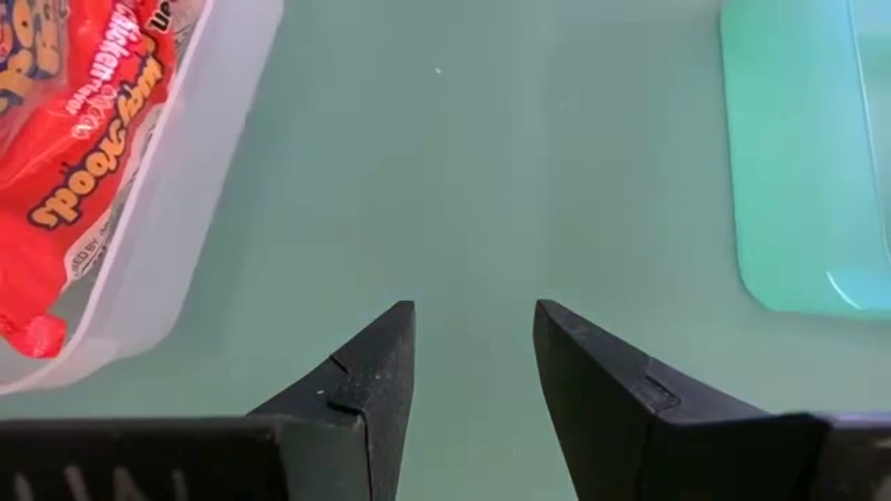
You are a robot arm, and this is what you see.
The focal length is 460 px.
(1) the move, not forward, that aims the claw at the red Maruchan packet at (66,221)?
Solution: The end effector points straight at the red Maruchan packet at (66,221) after shifting 103 mm to the left and 24 mm up.
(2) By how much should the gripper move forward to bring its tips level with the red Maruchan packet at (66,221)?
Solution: The gripper's remaining advance to be level with the red Maruchan packet at (66,221) is 9 mm.
